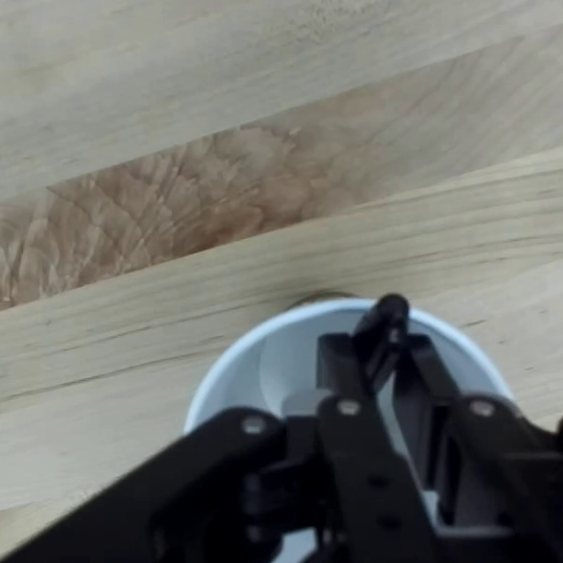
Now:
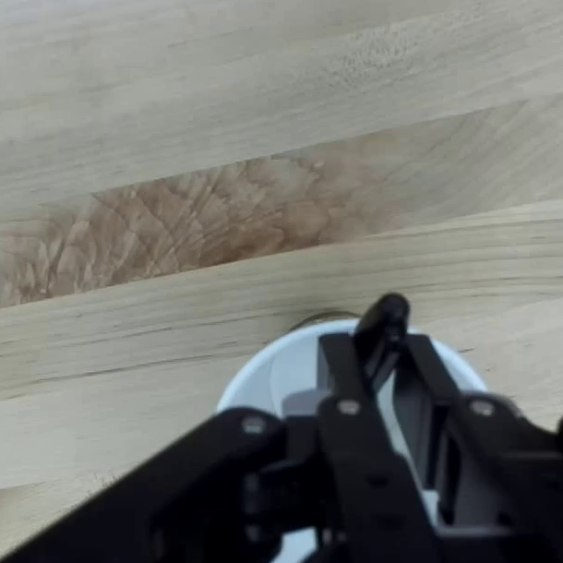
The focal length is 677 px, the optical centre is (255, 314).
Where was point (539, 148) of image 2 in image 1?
[541, 89]
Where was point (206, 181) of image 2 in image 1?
[171, 161]
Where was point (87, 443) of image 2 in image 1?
[72, 458]
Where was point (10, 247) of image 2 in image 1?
out of view
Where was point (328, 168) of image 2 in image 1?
[304, 134]
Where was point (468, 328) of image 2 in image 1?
[476, 298]
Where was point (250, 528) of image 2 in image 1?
on the gripper
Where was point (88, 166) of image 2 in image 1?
[39, 157]
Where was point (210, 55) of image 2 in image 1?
[161, 19]
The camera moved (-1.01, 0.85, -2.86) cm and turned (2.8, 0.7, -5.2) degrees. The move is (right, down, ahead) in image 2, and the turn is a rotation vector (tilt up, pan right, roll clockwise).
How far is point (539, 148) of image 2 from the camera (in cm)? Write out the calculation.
In image 1: (541, 89)
Lens distortion: small
Without the rotation = (541, 89) rotated by (-2.8, -0.7, 5.2) degrees = (545, 152)
Parallax in x = 545 - 539 = 6 px, too small to triangulate
Depth by eye ~ 28.8 cm
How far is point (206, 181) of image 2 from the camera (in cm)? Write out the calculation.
In image 1: (171, 161)
Lens distortion: small
Without the rotation = (171, 161) rotated by (-2.8, -0.7, 5.2) degrees = (176, 188)
Parallax in x = 176 - 206 = -30 px
Pixels from centre = 176 - 255 = -79 px
Depth = (focal length * move right - pixels from centre * move ahead) / parallax = (677 * (-1.01) - (-79) * (-2.86)) / (-30) = (-683.77 - 225.94) / (-30) = -909.71 / (-30) = 30.3 cm
